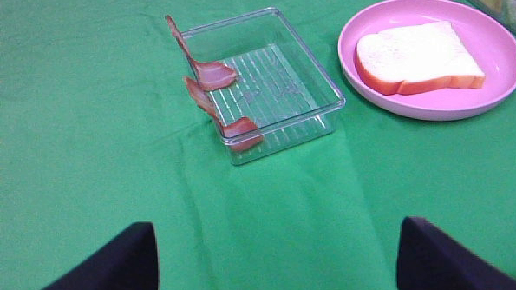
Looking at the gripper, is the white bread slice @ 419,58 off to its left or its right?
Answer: Pretty sure it's right.
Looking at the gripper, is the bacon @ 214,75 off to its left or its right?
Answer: Pretty sure it's left.
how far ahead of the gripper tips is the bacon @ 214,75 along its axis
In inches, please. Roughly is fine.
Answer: I'd say 17 inches.
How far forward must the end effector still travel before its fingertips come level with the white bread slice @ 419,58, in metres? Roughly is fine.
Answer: It's 0.40 metres.
